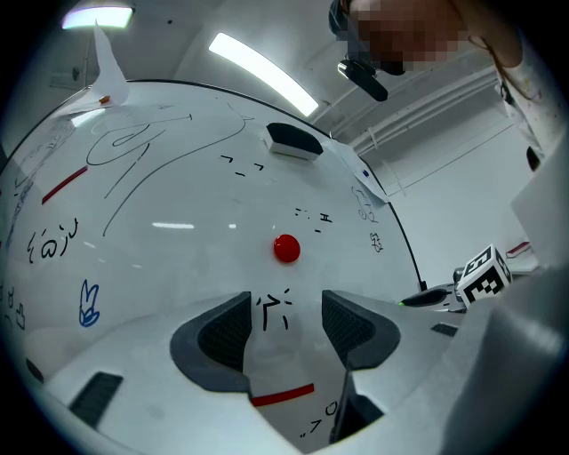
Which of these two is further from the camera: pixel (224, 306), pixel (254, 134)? That's pixel (254, 134).
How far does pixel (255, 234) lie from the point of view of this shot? It's roughly 5.3 in from the lens.
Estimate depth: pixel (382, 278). Around 8.3 in.
